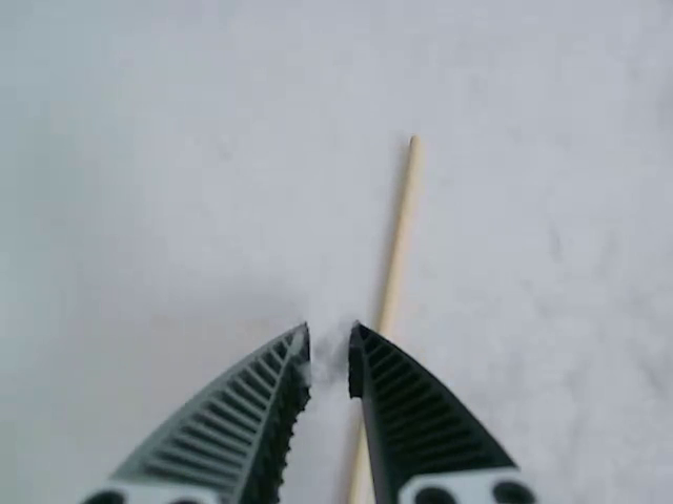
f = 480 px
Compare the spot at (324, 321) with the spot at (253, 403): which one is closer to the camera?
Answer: The spot at (253, 403).
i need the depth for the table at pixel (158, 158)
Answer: 166 millimetres.
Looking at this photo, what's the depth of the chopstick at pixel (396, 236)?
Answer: 153 millimetres.
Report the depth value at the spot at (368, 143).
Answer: 157 millimetres.
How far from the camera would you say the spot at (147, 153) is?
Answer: 167 millimetres.
